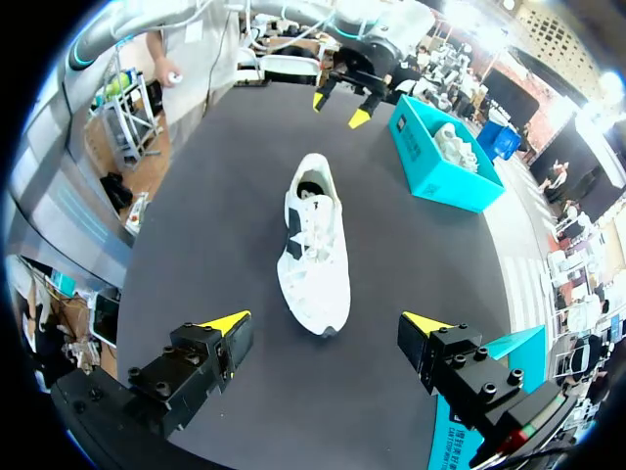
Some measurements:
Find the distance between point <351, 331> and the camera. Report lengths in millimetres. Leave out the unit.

325

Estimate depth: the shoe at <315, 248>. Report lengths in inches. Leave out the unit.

11.4

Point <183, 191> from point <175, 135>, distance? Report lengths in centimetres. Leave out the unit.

62.7

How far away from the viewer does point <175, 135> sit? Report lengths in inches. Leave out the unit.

26.8

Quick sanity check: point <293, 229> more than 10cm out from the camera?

yes

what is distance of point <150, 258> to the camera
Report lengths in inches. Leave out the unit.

11.6

